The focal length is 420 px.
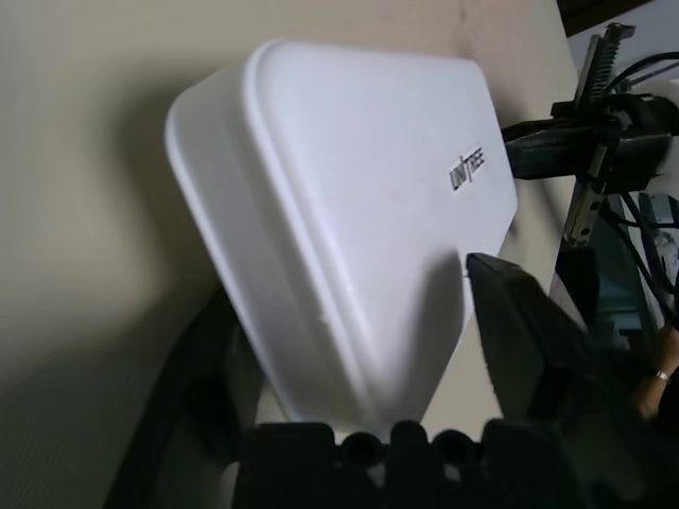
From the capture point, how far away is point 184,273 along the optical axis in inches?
4.27

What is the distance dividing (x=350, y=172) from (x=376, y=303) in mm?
28

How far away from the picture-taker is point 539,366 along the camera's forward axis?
0.244 feet

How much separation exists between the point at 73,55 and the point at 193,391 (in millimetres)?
77

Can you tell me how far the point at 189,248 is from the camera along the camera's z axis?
0.363ft

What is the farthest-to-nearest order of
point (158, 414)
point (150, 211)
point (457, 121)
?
point (457, 121) → point (150, 211) → point (158, 414)

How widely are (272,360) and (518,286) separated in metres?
0.06

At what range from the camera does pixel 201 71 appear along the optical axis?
11.7 centimetres

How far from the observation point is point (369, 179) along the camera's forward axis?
0.10 metres

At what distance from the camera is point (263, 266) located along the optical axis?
0.08 m

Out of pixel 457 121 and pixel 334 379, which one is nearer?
pixel 334 379

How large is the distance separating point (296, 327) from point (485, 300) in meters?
0.05

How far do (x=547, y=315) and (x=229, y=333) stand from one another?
65mm

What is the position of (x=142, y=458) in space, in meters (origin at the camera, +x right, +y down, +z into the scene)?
(-0.030, 0.031, 0.064)

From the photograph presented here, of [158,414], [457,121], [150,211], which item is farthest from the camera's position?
[457,121]

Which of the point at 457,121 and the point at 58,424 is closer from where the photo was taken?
the point at 58,424

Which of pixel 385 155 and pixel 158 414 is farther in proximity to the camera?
pixel 385 155

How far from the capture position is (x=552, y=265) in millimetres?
372

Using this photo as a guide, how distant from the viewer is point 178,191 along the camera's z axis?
111 mm

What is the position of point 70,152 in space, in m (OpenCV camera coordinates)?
(-0.058, -0.022, 0.089)

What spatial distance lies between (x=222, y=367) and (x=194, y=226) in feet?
0.16

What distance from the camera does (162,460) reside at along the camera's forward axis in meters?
0.06

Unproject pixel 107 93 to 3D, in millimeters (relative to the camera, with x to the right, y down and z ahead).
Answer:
(-54, -38, 96)
